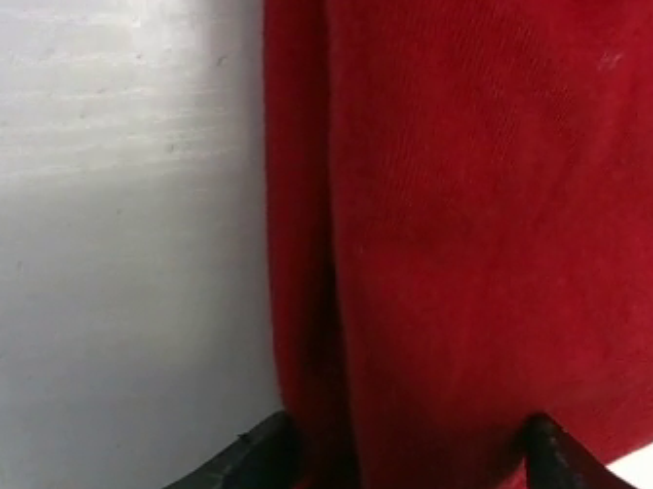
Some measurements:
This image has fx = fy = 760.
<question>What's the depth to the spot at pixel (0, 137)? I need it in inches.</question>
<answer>4 in</answer>
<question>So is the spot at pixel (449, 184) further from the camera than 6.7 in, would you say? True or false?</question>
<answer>false</answer>
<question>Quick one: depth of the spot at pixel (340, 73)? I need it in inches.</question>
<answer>4 in</answer>
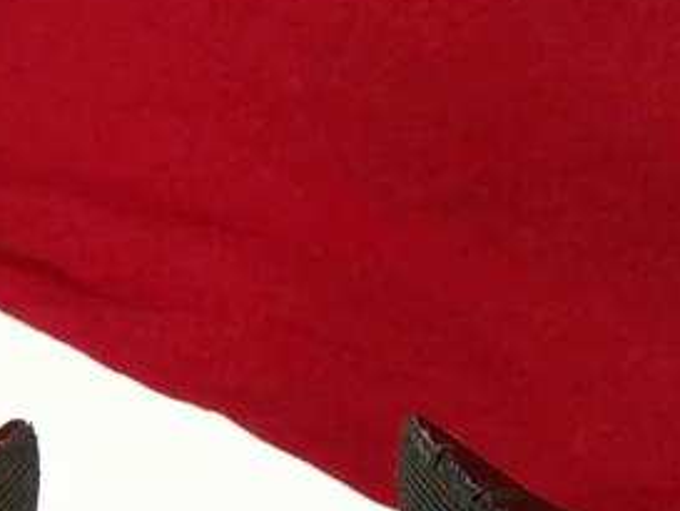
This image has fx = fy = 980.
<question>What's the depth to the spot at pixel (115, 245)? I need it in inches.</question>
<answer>12 in</answer>
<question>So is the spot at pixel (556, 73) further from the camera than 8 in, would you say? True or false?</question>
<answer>true</answer>
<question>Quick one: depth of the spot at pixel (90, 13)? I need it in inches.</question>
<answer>12 in</answer>
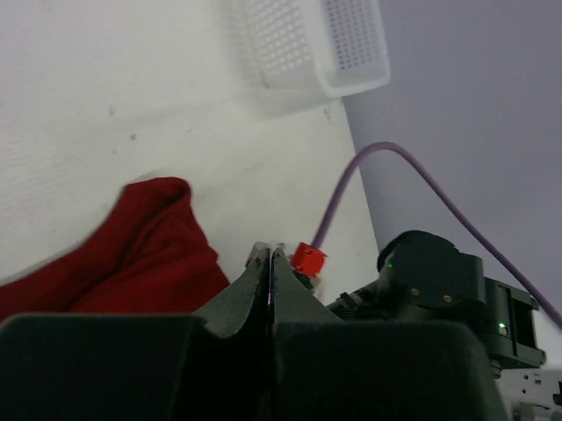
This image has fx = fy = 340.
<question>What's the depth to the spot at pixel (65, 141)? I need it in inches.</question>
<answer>10 in</answer>
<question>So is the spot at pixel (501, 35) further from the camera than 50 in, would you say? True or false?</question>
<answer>false</answer>
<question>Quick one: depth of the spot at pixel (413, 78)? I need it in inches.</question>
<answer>28 in</answer>
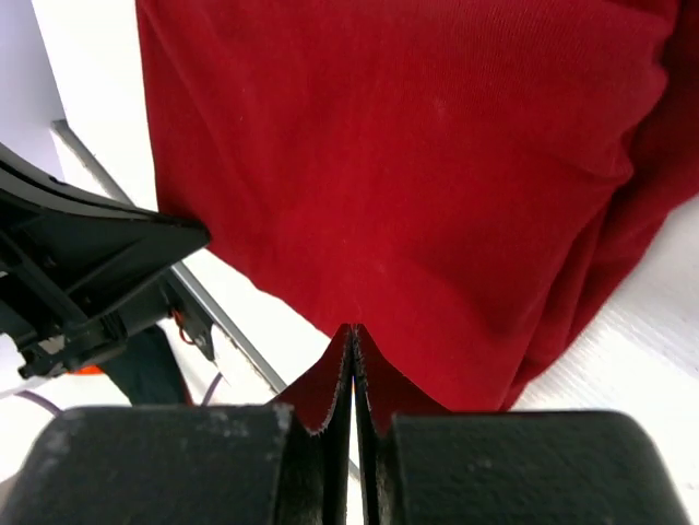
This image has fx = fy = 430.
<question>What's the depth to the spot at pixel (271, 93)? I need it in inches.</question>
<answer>7 in</answer>
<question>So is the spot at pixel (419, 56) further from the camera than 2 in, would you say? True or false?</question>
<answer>true</answer>
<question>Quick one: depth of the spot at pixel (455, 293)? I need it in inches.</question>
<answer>6 in</answer>
